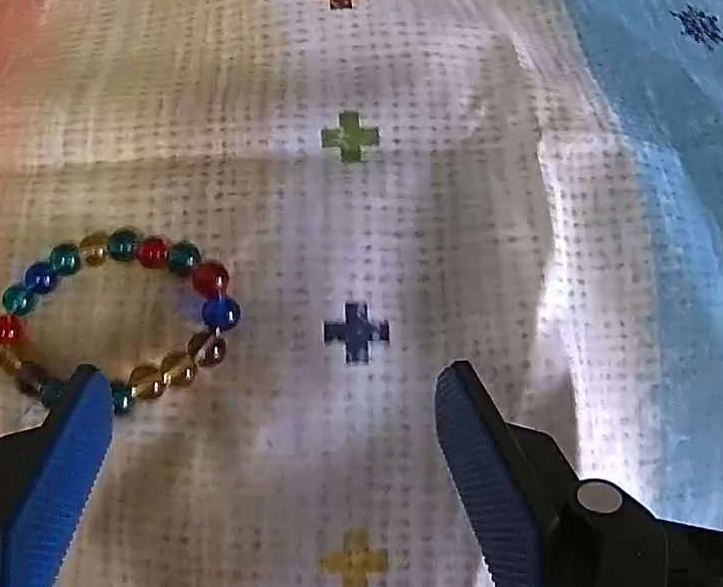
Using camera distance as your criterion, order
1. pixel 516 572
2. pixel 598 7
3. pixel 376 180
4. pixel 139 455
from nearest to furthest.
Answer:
pixel 516 572 < pixel 139 455 < pixel 376 180 < pixel 598 7

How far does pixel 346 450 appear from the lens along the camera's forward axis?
14.4 centimetres

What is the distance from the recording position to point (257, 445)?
144mm

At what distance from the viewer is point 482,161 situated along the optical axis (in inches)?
6.62

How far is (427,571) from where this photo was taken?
133 mm

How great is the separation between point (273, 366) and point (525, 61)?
0.398 ft

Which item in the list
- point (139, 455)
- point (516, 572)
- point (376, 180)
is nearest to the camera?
point (516, 572)

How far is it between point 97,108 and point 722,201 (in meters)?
0.198

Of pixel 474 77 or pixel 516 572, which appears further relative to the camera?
pixel 474 77

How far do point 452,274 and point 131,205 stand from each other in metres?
0.091

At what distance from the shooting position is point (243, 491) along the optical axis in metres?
0.141

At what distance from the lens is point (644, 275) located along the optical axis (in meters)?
0.156

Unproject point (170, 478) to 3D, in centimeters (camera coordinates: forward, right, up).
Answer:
(14.2, -4.5, -4.6)

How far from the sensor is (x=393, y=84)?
7.03 inches

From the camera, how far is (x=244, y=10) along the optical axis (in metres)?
0.191

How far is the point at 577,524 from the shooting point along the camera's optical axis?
76 millimetres

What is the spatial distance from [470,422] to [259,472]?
0.060 m

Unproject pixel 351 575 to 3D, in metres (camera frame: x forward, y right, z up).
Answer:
(0.133, -0.001, -0.065)

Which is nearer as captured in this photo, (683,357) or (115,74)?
(683,357)

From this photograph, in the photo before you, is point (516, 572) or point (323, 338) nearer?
point (516, 572)

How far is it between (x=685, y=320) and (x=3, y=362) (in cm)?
18.6

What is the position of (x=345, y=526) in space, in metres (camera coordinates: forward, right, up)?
(0.138, -0.003, -0.054)
